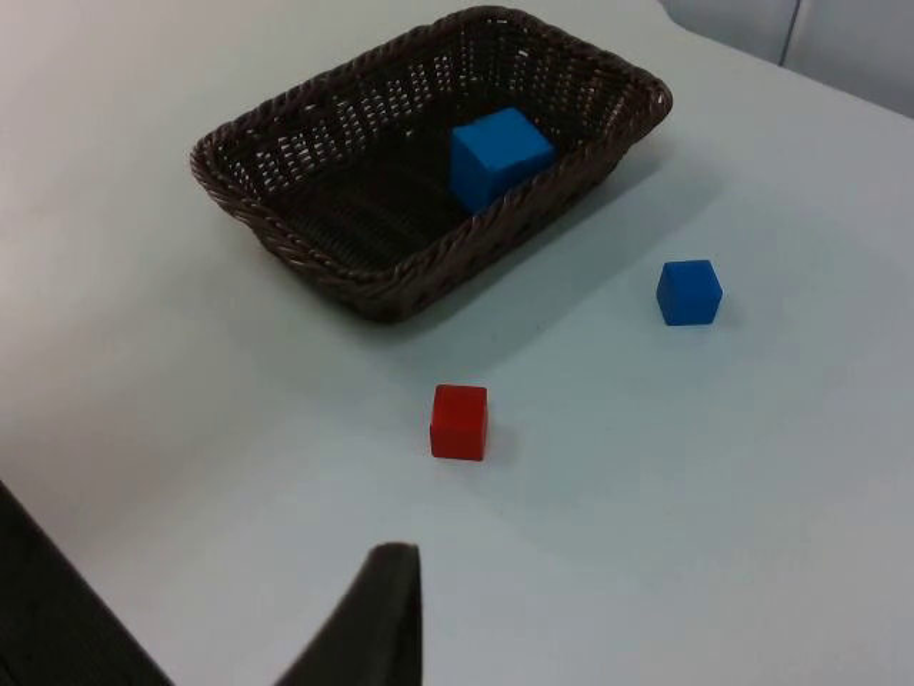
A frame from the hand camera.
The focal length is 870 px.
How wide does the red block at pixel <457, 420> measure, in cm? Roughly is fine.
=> 3 cm
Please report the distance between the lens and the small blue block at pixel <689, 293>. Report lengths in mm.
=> 528 mm
